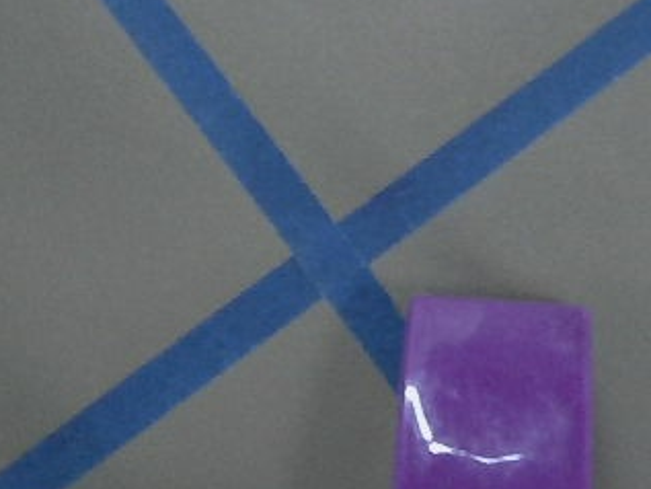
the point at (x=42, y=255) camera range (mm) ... 236
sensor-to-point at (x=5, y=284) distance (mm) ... 236
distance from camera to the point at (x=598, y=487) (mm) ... 214
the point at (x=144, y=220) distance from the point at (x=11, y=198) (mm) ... 32
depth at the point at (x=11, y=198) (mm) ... 238
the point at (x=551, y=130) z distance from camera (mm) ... 221
